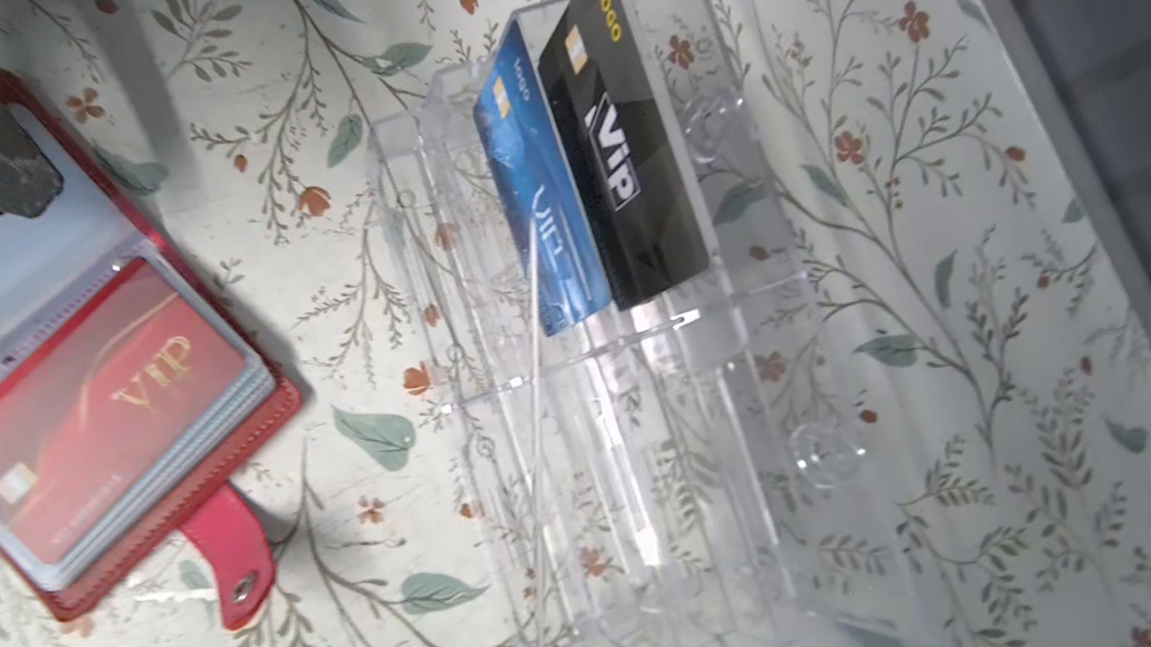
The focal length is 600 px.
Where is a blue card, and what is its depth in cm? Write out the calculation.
Pixel: (536, 193)
Edges: (496, 57), (579, 321)
Span in the image = sqrt((579 - 496)^2 + (321 - 57)^2) = 277 px
Actual span ≈ 8.5 cm
Distance = focal length * actual span / span in the image = 600 * 8.5 / 277 = 18.4 cm
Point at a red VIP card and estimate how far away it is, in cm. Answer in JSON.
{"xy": [89, 417], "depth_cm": 20.5}
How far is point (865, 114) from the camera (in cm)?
29.0
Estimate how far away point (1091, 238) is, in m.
0.307
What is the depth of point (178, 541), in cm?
21.9
